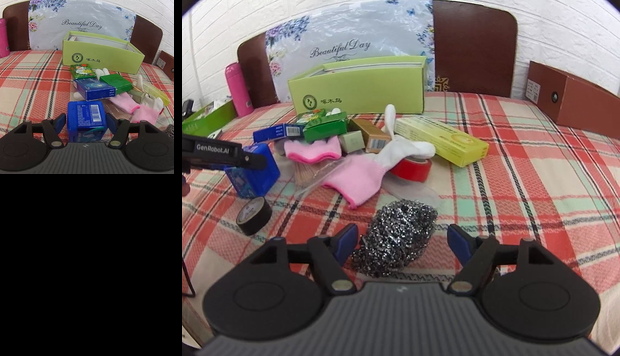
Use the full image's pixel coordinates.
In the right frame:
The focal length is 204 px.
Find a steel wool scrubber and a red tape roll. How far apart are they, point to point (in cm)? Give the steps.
Steel wool scrubber: pixel (398, 236), depth ≈ 12.8 cm
Red tape roll: pixel (412, 168), depth ≈ 20.7 cm
Gap in the image plane ≈ 4.8 cm
Depth gap = 20.7 - 12.8 = 7.9 cm
Distance = sqrt(gap in the image plane^2 + depth gap^2) = sqrt(4.8^2 + 7.9^2) = 9.2 cm
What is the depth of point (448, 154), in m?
0.230
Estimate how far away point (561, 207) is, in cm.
18.3
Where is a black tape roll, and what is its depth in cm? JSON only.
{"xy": [254, 216], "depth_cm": 16.8}
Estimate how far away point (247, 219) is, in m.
0.163
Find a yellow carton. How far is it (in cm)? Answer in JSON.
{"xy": [442, 140], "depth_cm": 23.2}
